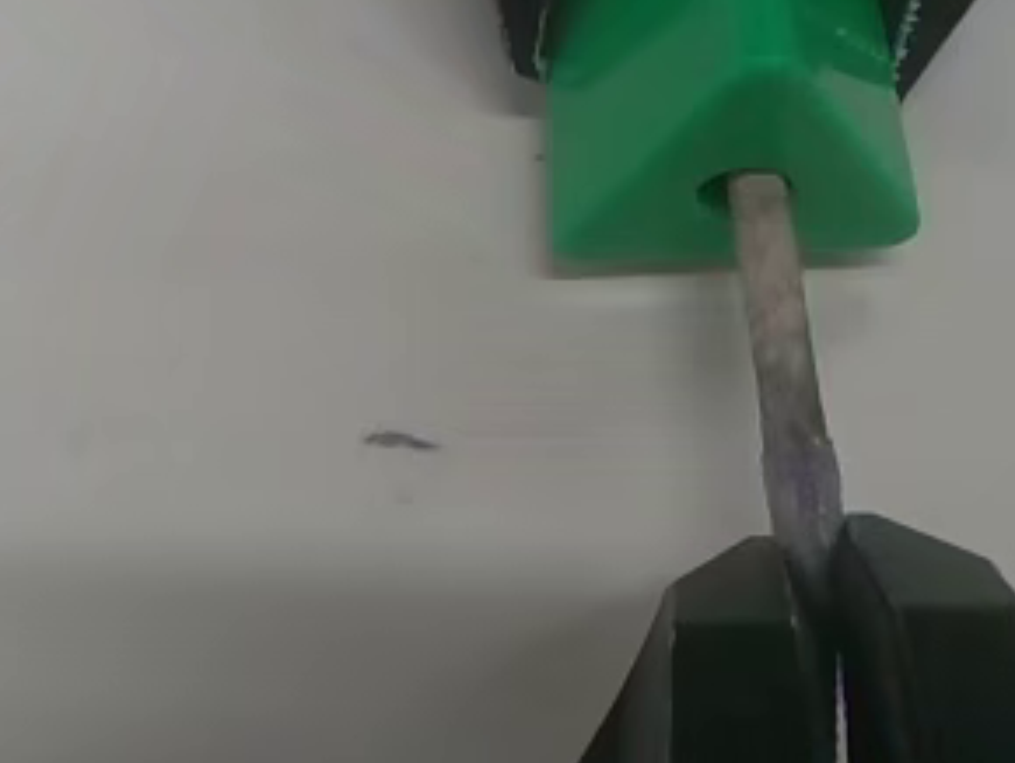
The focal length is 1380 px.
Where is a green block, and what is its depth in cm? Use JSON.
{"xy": [719, 47], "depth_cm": 10.5}
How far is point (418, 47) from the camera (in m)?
0.132
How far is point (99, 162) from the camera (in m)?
0.126
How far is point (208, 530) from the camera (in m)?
0.117
